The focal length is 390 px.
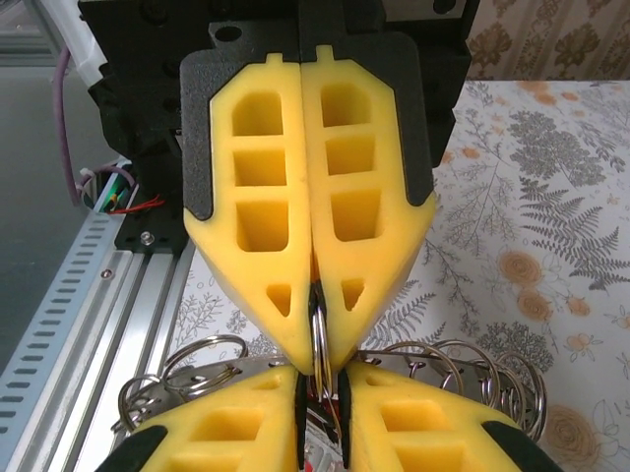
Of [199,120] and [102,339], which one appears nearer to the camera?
[199,120]

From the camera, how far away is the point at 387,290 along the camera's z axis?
0.247 feet

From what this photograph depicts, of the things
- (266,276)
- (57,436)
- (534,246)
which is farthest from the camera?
(534,246)

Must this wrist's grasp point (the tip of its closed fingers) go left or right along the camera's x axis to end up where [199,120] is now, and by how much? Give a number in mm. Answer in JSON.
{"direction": "left", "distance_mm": 26}

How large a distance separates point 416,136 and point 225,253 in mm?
46

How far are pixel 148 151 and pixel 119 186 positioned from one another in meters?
0.115

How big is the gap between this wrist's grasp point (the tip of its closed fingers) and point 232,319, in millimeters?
261

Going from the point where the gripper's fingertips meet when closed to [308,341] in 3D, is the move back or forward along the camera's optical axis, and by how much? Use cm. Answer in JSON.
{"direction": "back", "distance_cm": 2.0}

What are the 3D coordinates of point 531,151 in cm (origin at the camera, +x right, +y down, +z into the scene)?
(26.9, -10.6, 48.1)

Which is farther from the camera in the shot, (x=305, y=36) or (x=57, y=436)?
(x=57, y=436)

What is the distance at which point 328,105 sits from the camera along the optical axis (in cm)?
8.4

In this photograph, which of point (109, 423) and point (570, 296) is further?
point (570, 296)

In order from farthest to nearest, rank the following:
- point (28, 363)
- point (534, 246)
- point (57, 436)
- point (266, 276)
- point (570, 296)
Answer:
1. point (534, 246)
2. point (570, 296)
3. point (28, 363)
4. point (57, 436)
5. point (266, 276)

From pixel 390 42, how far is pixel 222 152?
0.143ft

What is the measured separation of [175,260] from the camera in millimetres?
388

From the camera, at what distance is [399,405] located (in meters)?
0.071

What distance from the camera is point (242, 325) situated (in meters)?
0.335

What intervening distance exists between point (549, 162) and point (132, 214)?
492mm

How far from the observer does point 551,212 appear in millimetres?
415

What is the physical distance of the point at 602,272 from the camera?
364 millimetres

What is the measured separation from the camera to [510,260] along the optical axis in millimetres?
375

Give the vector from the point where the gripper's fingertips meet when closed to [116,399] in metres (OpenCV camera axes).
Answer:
(-0.158, 0.093, 0.204)

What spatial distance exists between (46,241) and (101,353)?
0.159m

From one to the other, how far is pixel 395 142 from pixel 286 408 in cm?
5.6

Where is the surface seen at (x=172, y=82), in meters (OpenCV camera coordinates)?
(-0.041, -0.043, 0.108)

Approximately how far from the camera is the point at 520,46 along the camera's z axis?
63.3 centimetres

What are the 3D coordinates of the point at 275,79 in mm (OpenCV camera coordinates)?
(-9, -33, 81)
